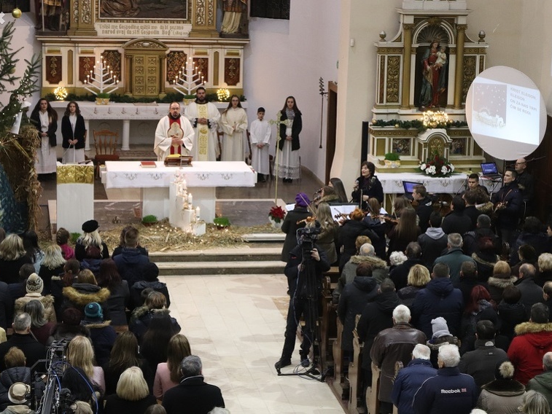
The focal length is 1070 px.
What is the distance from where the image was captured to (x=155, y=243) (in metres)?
15.6

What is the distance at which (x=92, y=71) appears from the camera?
888 inches

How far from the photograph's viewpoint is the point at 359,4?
17325 millimetres

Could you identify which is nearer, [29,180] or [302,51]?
[29,180]

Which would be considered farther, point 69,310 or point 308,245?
point 308,245

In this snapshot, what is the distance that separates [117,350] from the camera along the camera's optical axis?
8.24 meters

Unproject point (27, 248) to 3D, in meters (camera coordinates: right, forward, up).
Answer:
(-2.54, 10.92, -0.42)

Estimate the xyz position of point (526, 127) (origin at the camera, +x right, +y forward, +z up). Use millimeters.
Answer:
(3580, 15320, 1140)

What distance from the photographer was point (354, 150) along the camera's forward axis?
1786 centimetres

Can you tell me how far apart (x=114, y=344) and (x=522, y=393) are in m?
3.12

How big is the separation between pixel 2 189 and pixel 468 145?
7638mm

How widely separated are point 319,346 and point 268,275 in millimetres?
3834

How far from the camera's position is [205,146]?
20.1 m

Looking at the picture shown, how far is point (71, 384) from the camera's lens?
760 centimetres

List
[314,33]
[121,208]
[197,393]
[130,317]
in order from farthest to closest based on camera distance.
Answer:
[314,33] → [121,208] → [130,317] → [197,393]

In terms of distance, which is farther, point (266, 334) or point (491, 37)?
point (491, 37)

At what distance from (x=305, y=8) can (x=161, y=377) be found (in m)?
14.8

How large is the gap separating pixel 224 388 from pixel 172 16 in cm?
1349

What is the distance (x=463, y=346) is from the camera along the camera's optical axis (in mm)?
9436

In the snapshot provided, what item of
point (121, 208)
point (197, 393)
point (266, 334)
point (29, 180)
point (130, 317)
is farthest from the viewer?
point (121, 208)

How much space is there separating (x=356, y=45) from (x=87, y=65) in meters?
7.36

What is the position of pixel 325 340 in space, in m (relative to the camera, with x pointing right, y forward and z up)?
(0.52, 11.33, -1.41)

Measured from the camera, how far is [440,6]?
17.1 m
